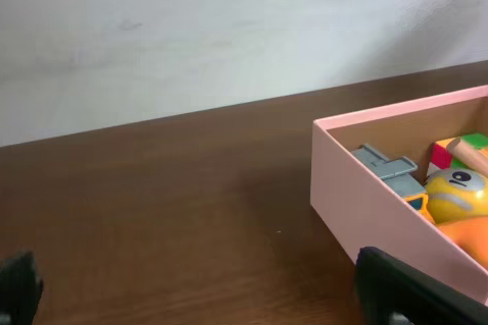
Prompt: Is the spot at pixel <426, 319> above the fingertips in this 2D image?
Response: no

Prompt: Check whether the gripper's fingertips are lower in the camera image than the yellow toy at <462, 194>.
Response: yes

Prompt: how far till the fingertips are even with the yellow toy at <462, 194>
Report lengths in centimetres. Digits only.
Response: 15.8

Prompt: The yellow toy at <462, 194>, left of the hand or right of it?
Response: right

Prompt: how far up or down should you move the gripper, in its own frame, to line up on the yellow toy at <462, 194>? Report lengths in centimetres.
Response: 8.1 down

